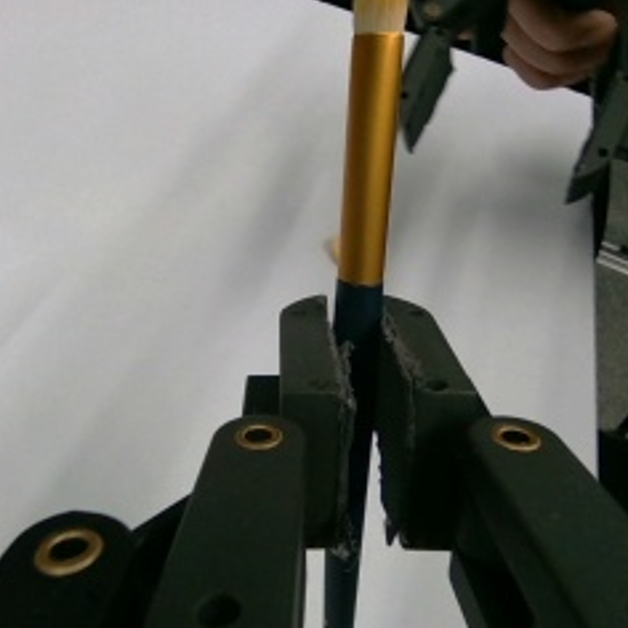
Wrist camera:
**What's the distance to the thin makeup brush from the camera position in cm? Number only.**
9.2

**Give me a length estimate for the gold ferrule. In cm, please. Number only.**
3.7

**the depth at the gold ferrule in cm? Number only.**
8.6

